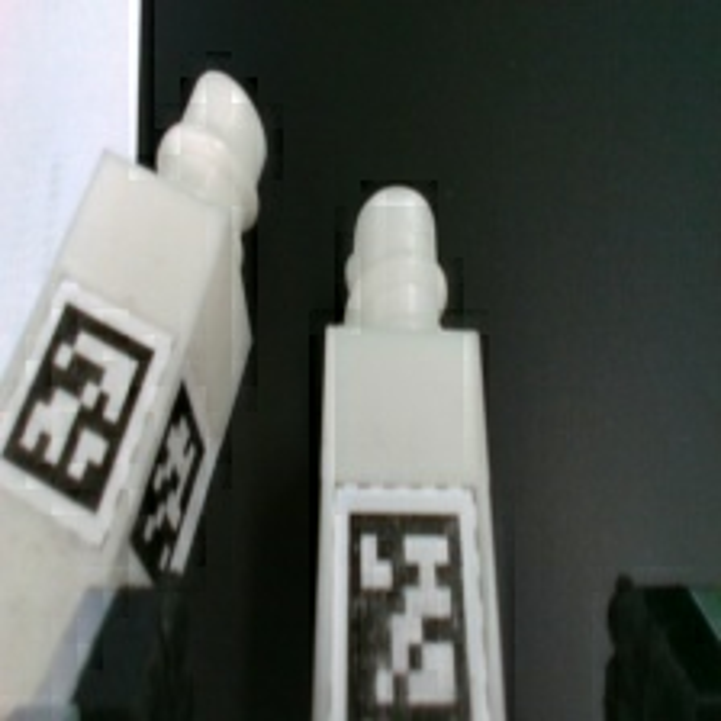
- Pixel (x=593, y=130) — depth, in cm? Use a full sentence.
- Pixel (x=593, y=130) has a depth from the camera of 16.0 centimetres.
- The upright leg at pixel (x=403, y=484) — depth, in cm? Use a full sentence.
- The upright leg at pixel (x=403, y=484) has a depth from the camera of 9.2 centimetres.
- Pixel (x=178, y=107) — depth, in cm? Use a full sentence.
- Pixel (x=178, y=107) has a depth from the camera of 15.5 centimetres.
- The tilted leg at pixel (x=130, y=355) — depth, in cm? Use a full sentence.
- The tilted leg at pixel (x=130, y=355) has a depth from the camera of 9.6 centimetres.
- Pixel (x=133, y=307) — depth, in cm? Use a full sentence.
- Pixel (x=133, y=307) has a depth from the camera of 9.9 centimetres.
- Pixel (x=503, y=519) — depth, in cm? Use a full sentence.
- Pixel (x=503, y=519) has a depth from the camera of 12.3 centimetres.
